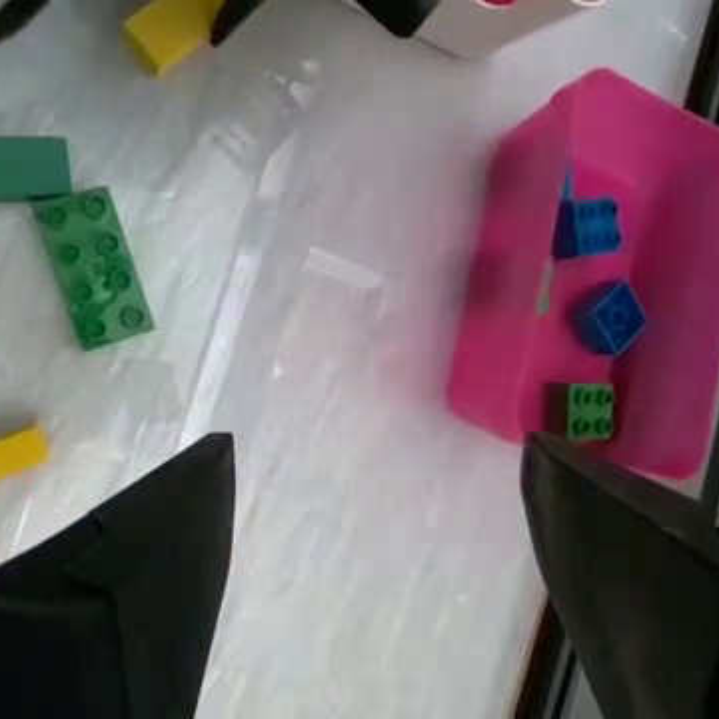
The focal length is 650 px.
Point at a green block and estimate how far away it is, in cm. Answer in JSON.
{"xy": [76, 218], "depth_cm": 26.8}
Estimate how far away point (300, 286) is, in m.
0.326
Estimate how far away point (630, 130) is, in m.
0.348
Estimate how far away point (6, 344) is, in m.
0.278
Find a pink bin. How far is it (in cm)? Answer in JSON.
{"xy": [654, 158], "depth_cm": 36.6}
